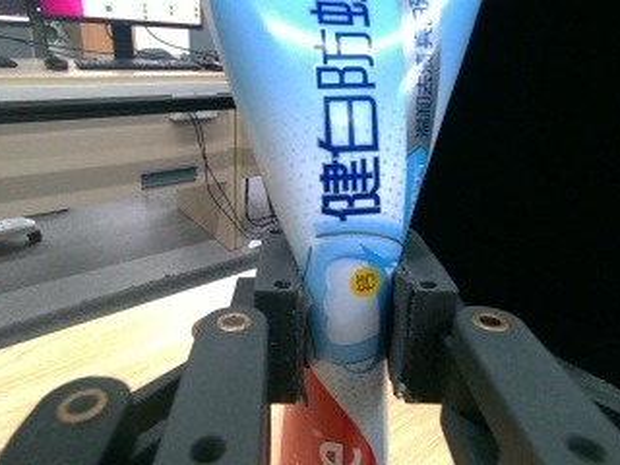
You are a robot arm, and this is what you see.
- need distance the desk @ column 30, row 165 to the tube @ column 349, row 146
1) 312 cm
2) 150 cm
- 2) 150 cm
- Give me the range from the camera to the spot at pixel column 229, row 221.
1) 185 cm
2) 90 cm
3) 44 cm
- 1) 185 cm
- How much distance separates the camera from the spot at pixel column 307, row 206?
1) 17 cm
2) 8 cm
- 2) 8 cm
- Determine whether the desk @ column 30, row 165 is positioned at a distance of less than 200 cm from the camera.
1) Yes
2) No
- 1) Yes
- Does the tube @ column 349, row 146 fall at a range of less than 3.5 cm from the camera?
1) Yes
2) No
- 2) No
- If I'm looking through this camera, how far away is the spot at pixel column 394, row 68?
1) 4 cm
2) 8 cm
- 2) 8 cm
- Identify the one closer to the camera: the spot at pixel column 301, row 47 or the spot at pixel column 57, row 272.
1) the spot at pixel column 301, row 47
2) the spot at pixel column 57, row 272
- 1) the spot at pixel column 301, row 47
